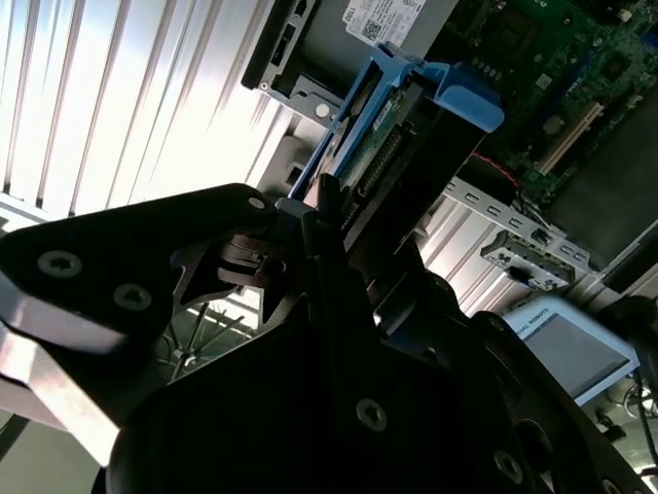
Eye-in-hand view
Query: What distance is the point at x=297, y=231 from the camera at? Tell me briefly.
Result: It's about 12.2 centimeters away.
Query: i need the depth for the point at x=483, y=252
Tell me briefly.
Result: Close to 39.3 centimeters.
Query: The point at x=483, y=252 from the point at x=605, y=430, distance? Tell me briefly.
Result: approx 221.7 centimeters
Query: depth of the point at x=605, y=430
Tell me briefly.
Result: Its depth is about 199.8 centimeters.
